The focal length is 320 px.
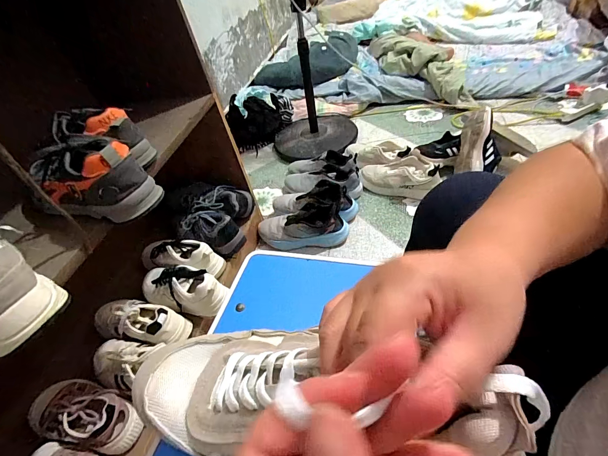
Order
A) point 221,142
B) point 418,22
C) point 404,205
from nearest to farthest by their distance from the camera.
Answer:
point 221,142 → point 404,205 → point 418,22

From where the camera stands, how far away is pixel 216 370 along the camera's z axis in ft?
0.814

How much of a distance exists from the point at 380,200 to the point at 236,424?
0.949 m

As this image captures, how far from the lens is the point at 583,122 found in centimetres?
111.2

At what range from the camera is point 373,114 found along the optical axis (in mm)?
1456

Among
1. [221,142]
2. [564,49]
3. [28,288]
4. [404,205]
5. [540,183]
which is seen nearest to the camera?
[540,183]

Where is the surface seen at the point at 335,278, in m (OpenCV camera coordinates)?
(0.036, 0.058, 0.365)

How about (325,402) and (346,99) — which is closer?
(325,402)

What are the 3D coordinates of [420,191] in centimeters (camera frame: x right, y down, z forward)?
(37.2, -11.7, 100.7)

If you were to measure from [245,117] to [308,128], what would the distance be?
1.026 ft

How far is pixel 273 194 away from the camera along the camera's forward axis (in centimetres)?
124.0

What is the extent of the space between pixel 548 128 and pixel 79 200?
1.402 metres

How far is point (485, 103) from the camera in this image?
131.2cm

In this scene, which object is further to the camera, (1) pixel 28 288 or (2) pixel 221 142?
(2) pixel 221 142

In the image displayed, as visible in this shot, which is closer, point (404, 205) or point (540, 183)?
point (540, 183)

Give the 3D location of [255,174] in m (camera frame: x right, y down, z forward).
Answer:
(-0.206, -0.226, 1.348)

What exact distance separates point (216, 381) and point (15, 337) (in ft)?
0.792

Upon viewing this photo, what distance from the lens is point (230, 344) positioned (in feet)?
0.869

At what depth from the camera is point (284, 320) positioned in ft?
1.150

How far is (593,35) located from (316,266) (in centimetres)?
179.5

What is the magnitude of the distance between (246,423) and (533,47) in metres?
1.932

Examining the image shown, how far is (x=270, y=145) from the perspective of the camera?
1487 mm

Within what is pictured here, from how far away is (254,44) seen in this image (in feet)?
6.158
